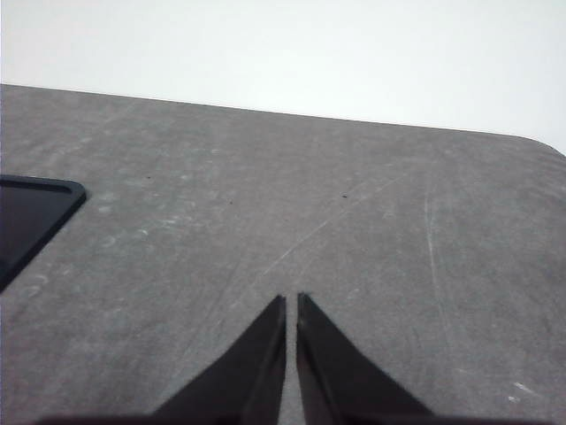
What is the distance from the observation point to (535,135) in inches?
27.99

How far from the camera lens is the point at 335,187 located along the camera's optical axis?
0.481 m

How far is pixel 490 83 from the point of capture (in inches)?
26.29

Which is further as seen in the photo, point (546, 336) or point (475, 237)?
point (475, 237)

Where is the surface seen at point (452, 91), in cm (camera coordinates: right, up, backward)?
(27.2, 20.2, -67.7)

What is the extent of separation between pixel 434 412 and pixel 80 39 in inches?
27.98

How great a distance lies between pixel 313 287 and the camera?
32.5cm

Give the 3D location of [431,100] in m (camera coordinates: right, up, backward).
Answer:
(0.240, 0.189, -0.686)

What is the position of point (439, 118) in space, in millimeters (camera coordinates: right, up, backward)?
(261, 163, -702)

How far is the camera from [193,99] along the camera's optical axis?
69.6cm

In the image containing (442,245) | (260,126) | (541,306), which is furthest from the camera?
(260,126)

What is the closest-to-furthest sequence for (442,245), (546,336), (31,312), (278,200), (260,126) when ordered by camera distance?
(31,312)
(546,336)
(442,245)
(278,200)
(260,126)

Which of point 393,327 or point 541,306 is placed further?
point 541,306

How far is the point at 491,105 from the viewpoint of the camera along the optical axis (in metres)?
0.687

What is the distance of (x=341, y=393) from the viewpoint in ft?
0.238

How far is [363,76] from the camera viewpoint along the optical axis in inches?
26.27

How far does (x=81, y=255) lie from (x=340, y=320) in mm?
216

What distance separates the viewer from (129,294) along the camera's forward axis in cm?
29.8

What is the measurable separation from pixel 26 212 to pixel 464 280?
0.398 m

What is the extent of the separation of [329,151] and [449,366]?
36.1 centimetres

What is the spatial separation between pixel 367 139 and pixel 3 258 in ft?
1.628

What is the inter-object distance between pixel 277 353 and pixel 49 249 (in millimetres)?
309

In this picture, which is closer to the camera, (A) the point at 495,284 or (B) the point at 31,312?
(B) the point at 31,312
